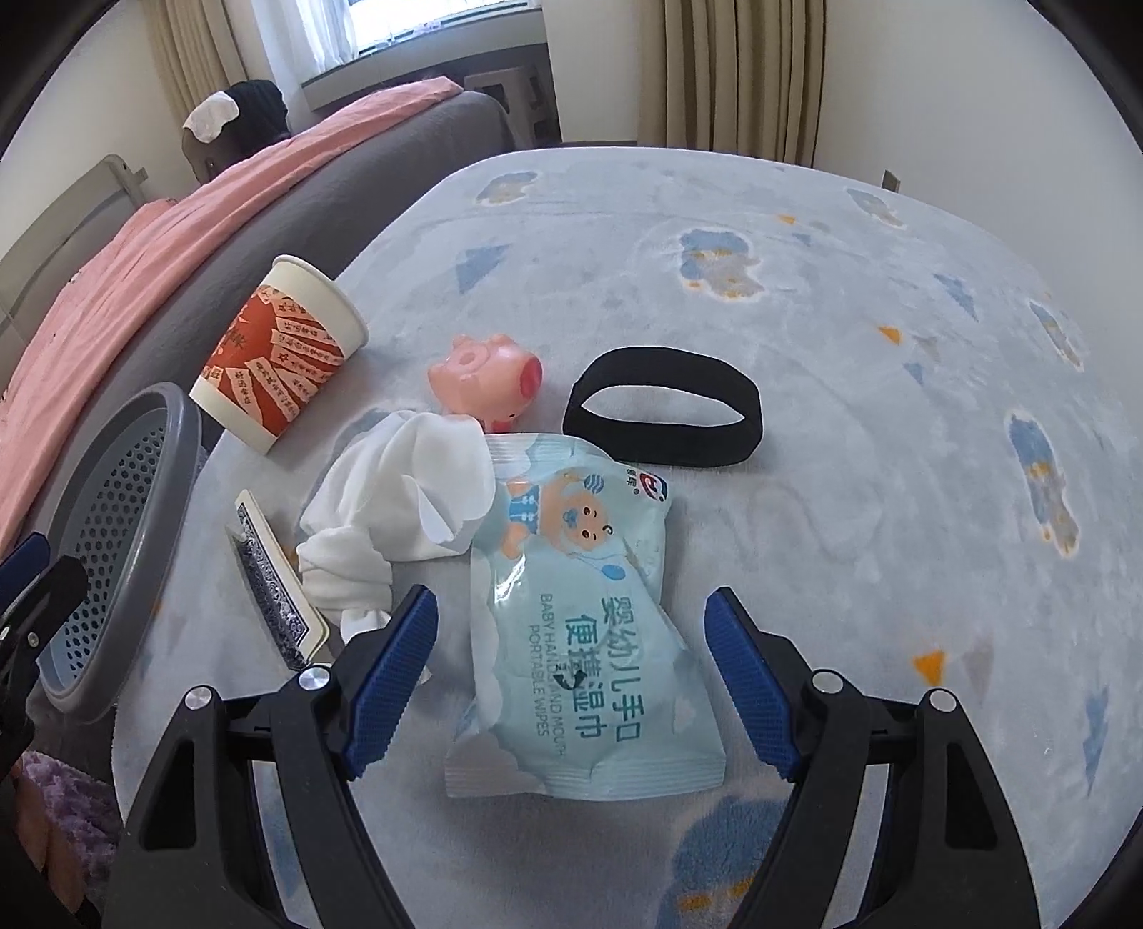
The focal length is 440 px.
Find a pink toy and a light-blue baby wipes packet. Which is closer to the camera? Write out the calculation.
Pink toy: pixel (490, 381), depth ≈ 15.3 cm
Light-blue baby wipes packet: pixel (593, 704), depth ≈ 9.5 cm
Depths: 9.5 < 15.3
Closer to the camera: light-blue baby wipes packet
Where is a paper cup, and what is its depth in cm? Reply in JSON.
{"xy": [291, 336], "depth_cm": 15.9}
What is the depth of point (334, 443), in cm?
18.2
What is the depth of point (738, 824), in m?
0.091
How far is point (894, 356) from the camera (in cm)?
17.7
